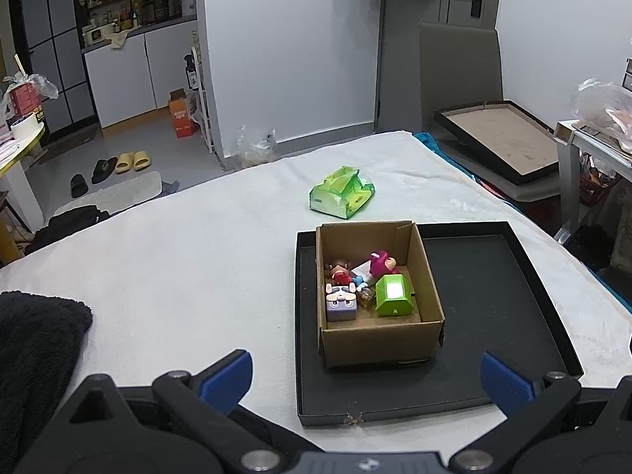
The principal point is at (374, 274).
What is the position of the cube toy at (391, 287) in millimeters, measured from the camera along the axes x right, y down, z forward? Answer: (34, 31, 507)
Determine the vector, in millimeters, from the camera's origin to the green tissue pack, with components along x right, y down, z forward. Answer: (-44, -155, 748)
